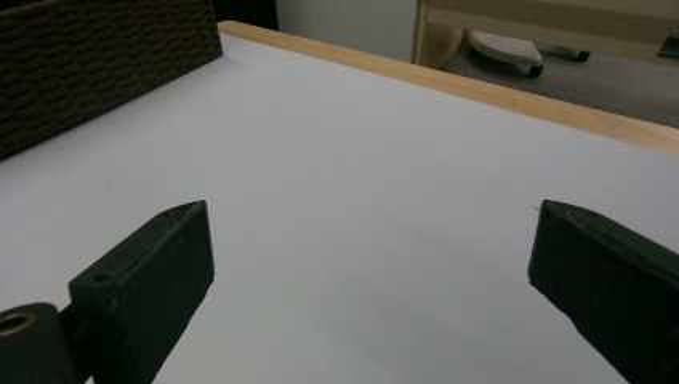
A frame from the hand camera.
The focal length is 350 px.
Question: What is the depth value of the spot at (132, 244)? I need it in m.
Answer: about 0.069 m

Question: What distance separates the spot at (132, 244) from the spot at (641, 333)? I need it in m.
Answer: about 0.099 m

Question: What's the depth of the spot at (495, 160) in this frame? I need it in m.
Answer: about 0.333 m

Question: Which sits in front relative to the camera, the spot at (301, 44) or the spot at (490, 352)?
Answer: the spot at (490, 352)

